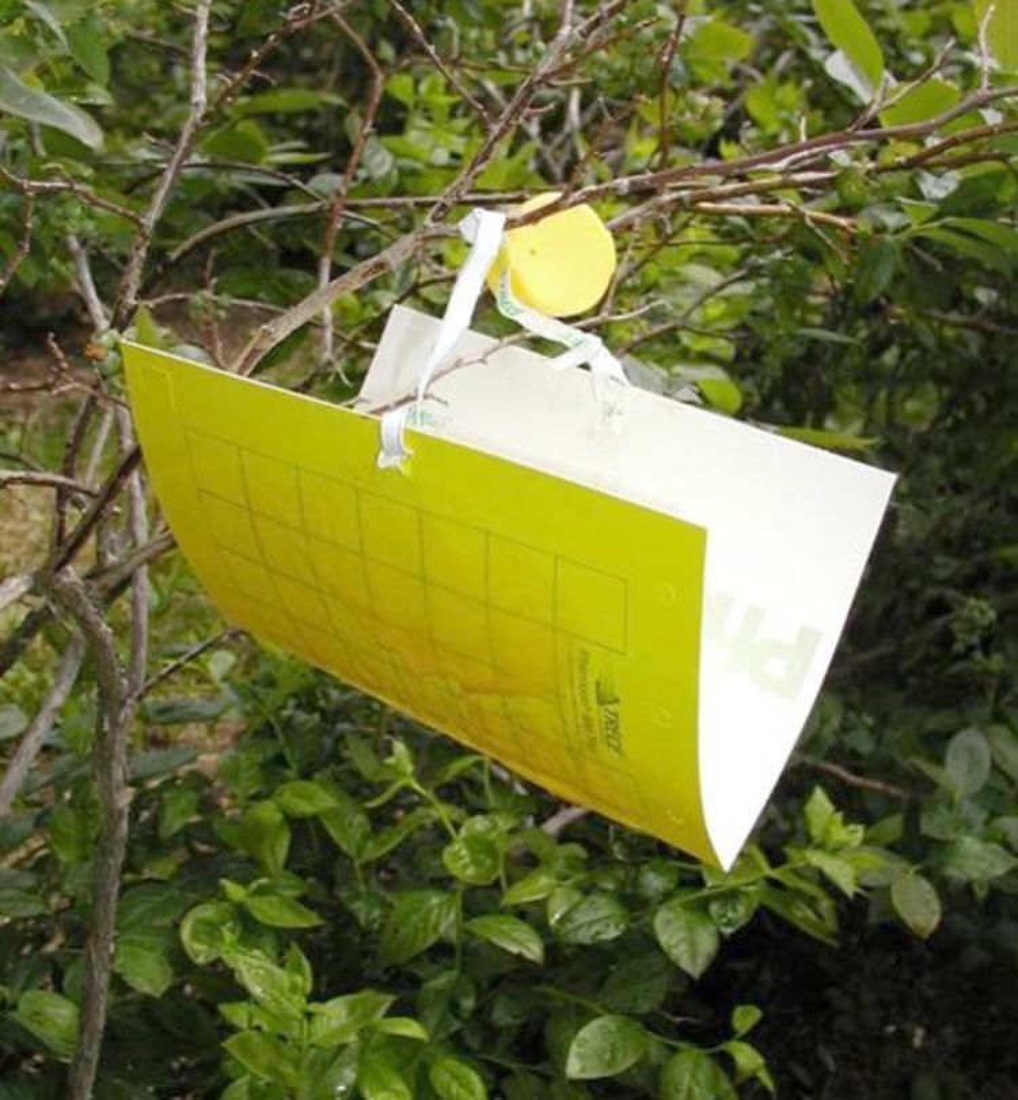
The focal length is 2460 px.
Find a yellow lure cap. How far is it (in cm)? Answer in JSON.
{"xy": [557, 260], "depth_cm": 91.9}
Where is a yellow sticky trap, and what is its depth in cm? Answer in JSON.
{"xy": [445, 584], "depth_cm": 86.4}
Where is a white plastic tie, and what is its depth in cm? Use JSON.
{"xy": [449, 326], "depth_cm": 86.3}
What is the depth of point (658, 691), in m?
0.832
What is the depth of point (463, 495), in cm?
83.1
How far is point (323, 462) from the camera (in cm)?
86.1
